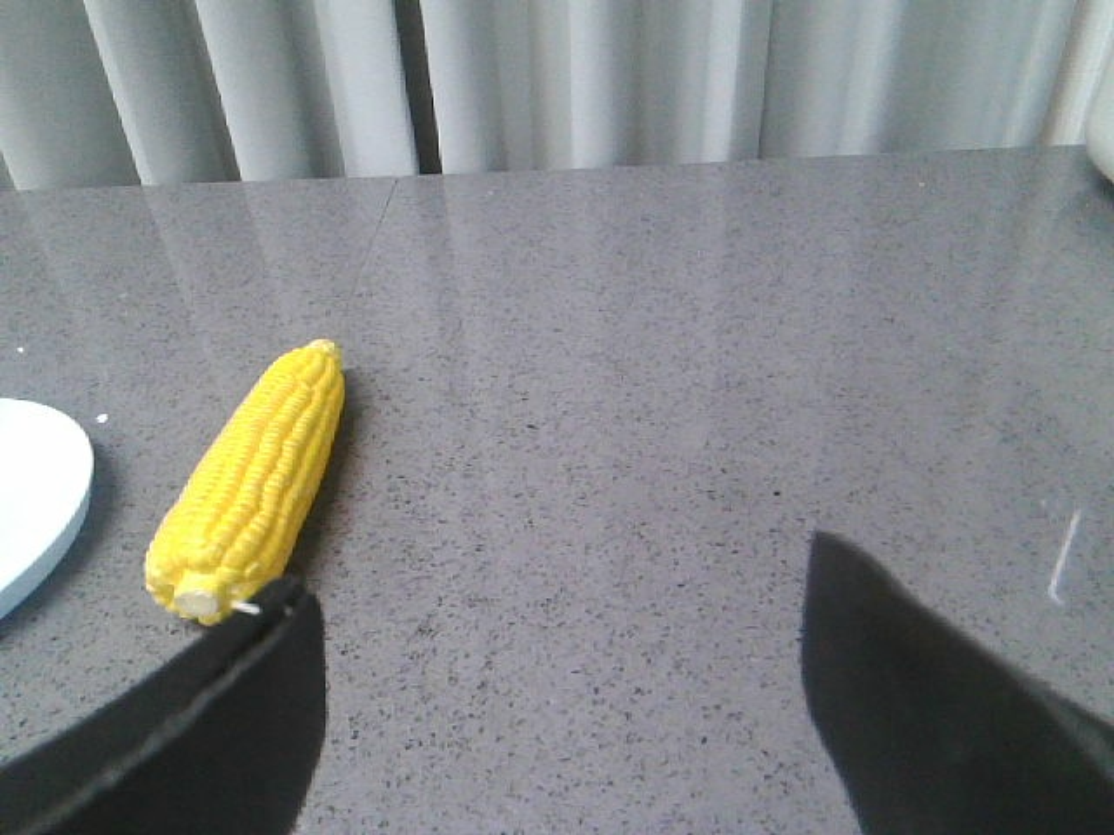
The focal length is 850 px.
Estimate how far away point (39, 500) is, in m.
0.393
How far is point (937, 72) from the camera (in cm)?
71.0
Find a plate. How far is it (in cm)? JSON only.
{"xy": [44, 444], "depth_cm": 41.9}
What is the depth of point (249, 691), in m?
0.091
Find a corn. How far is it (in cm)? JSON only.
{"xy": [221, 543], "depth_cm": 31.8}
